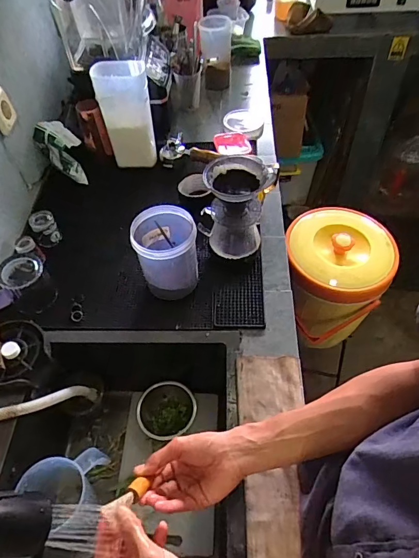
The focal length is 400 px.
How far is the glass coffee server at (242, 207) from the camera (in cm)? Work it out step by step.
Opposite edges: (237, 155), (237, 260)
Physical span: about 20.0 cm
Span in the image = 260 - 155 = 105 px
Depth = focal length * physical span / span in the image = 400 * 20.0 / 105 = 76.2 cm
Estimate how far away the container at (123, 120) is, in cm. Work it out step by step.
Opposite edges: (116, 60), (130, 167)
Physical span: about 25.9 cm
Span in the image = sqrt((130 - 116)^2 + (167 - 60)^2) = 108 px
Depth = focal length * physical span / span in the image = 400 * 25.9 / 108 = 95.9 cm
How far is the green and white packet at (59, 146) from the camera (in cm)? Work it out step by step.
Opposite edges: (33, 132), (88, 183)
Physical span: about 18.3 cm
Span in the image = sqrt((88 - 33)^2 + (183 - 132)^2) = 75 px
Depth = focal length * physical span / span in the image = 400 * 18.3 / 75 = 97.6 cm
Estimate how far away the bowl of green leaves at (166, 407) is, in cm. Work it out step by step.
Opposite edges: (136, 411), (197, 411)
Physical span: about 12.7 cm
Span in the image = 197 - 136 = 61 px
Depth = focal length * physical span / span in the image = 400 * 12.7 / 61 = 83.3 cm
